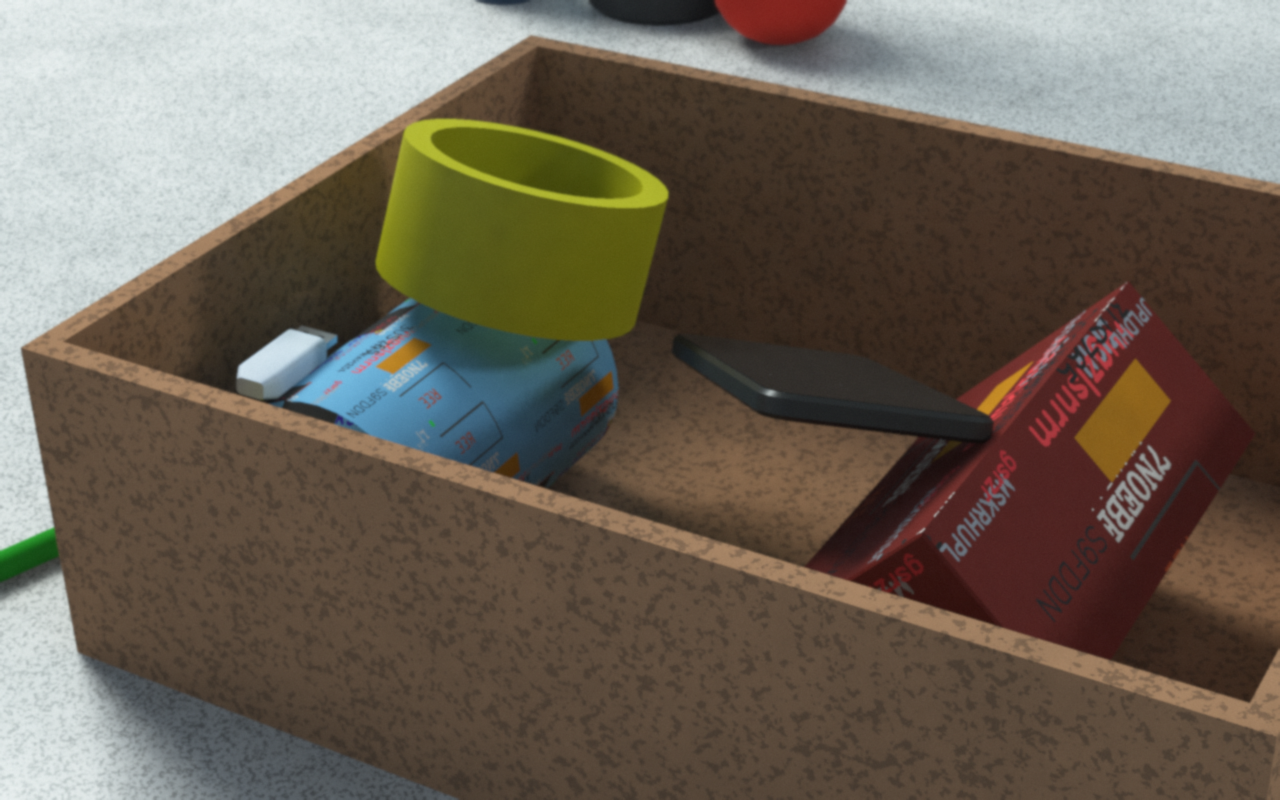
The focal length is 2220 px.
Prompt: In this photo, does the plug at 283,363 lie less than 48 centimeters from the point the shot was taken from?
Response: no

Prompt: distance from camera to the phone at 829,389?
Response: 67.0 centimeters

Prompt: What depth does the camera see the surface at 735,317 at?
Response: 92.4 centimeters

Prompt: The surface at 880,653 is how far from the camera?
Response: 57.6 centimeters

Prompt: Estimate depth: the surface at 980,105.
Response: 115.0 centimeters

